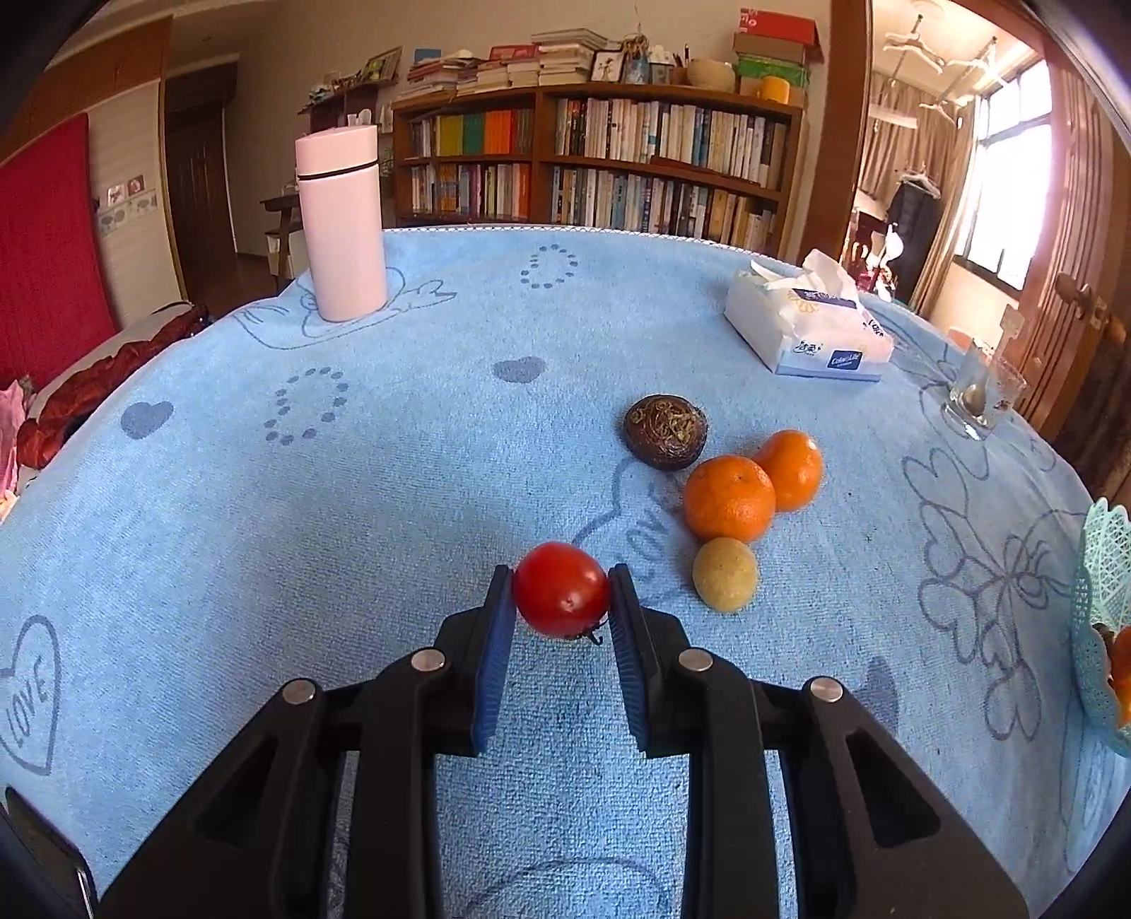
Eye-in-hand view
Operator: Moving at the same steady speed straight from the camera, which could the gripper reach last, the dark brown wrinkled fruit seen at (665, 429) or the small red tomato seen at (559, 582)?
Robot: The dark brown wrinkled fruit
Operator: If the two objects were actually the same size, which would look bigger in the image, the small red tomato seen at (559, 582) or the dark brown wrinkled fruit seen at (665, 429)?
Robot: The small red tomato
